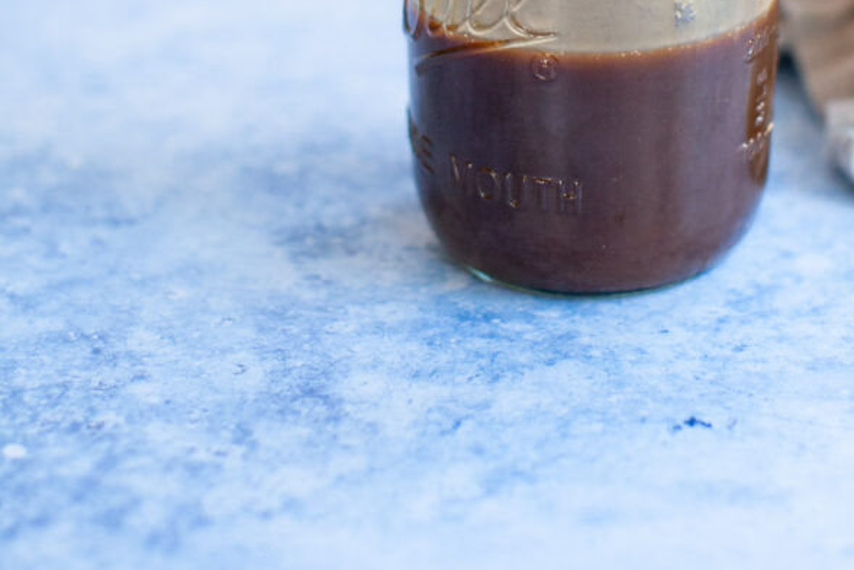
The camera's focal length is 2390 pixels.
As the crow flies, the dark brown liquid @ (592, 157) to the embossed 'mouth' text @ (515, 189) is 0.7 inches.
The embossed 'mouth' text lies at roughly 19.4 inches from the camera.
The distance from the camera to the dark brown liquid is 19.2 inches.
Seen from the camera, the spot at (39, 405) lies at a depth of 18.6 inches.
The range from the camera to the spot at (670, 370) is 19.0 inches.
